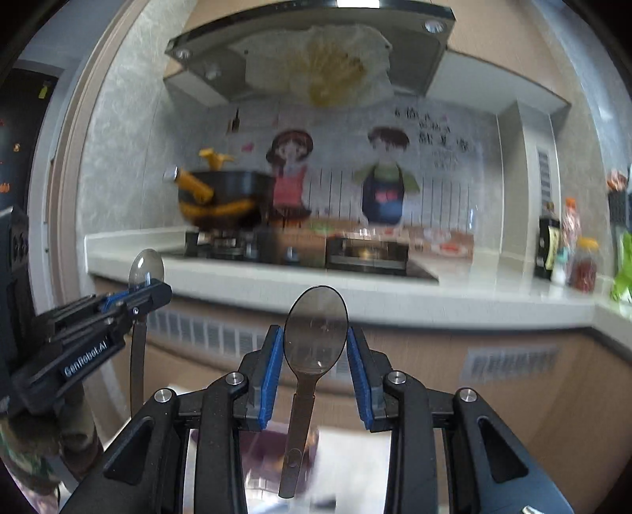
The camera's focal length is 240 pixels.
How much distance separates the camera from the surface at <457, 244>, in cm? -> 83.6 centimetres.
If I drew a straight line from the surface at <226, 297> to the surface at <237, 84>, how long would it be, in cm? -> 90.8 centimetres.
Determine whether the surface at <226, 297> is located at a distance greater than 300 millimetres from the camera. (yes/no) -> Yes.
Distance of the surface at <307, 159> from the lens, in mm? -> 903 millimetres.
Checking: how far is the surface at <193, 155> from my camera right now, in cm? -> 93.5 centimetres.
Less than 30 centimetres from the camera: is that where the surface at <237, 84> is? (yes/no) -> No.
